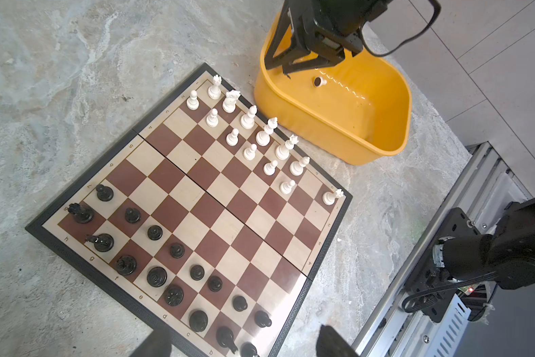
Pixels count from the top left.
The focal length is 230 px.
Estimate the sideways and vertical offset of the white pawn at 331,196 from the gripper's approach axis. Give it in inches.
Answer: Move the gripper 5.1 inches to the right and 1.9 inches down.
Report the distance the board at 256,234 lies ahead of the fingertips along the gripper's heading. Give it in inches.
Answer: 7.3 inches forward.
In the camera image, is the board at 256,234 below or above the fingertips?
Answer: The board at 256,234 appears above the fingertips in the camera image.
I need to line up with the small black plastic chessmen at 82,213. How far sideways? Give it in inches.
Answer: Roughly 6.3 inches to the left.
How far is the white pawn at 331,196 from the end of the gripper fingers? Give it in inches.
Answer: The white pawn at 331,196 is 10.9 inches away.
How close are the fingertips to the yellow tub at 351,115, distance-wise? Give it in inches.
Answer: Estimated at 16.7 inches.
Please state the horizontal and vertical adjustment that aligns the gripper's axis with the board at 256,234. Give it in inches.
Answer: To line the gripper up with the board at 256,234 in its own frame, it should move 0.7 inches to the right and 2.9 inches down.
